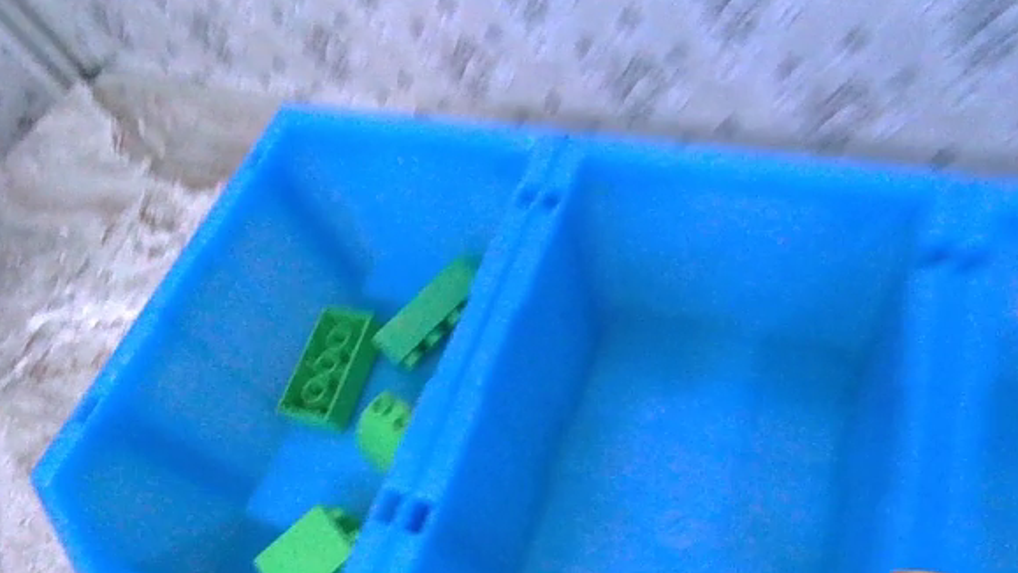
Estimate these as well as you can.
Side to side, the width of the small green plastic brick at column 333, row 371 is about thirty-eight millimetres.
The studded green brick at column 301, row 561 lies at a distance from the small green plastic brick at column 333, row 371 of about one hundred three millimetres.
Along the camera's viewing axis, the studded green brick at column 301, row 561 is three hundred three millimetres out.
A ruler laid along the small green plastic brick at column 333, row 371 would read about sixty-six millimetres.
